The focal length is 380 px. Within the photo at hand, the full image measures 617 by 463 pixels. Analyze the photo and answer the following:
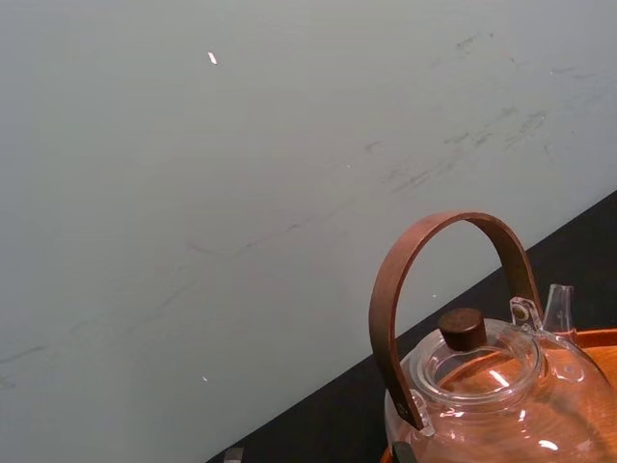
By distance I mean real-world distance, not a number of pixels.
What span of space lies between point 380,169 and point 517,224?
19.9 cm

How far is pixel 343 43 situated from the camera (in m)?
0.383

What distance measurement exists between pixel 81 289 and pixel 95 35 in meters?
0.231

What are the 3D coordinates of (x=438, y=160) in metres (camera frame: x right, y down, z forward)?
(0.144, -0.081, 0.435)

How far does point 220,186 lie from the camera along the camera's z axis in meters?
0.377

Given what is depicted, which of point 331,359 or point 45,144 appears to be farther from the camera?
point 331,359

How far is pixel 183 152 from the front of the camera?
0.363m

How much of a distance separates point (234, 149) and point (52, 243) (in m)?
0.188

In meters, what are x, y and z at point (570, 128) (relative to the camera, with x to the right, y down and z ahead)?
(0.324, -0.129, 0.475)

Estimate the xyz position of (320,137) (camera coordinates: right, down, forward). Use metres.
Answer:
(0.009, -0.097, 0.394)

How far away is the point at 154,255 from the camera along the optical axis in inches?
14.64

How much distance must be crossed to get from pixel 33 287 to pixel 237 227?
0.639ft

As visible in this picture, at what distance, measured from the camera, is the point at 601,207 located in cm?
49.1

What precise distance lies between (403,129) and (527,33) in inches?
7.46

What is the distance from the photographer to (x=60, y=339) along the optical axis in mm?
363

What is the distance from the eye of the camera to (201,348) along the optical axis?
1.312ft

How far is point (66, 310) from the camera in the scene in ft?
1.181

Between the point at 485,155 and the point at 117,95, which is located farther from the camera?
the point at 485,155

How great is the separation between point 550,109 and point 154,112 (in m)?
0.452

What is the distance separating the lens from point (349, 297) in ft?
1.412
